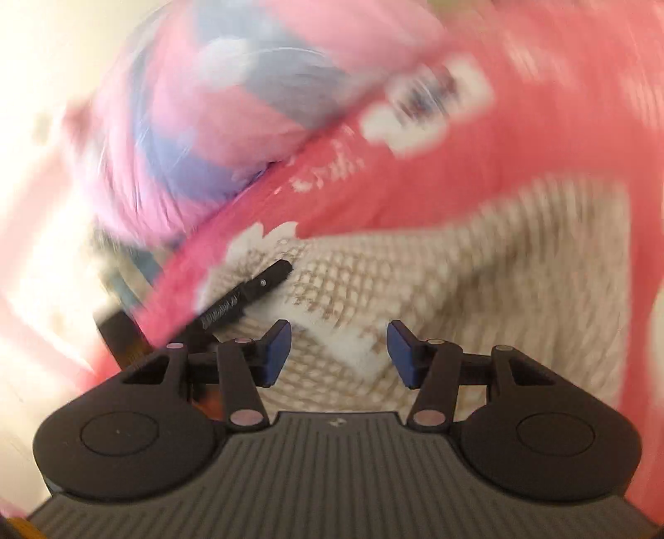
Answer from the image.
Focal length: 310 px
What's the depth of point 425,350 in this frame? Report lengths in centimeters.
10
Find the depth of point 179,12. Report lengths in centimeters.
47
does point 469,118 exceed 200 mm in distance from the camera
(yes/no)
yes
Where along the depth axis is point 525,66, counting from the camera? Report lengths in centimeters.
34
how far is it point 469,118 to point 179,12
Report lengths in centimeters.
66
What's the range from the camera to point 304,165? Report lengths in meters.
0.57
